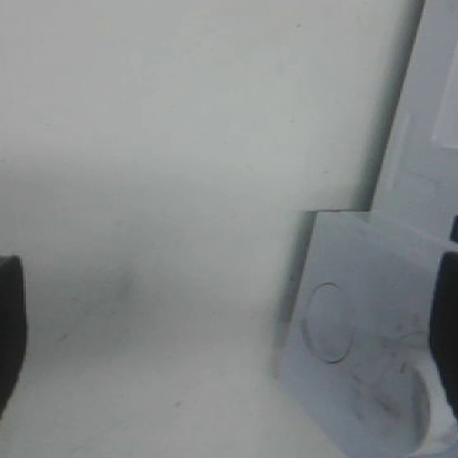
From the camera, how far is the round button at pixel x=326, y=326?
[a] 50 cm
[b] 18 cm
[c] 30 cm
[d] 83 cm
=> c
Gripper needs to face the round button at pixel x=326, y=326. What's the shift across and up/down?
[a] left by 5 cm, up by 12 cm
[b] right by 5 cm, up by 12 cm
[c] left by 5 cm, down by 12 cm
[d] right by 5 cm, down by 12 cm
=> d
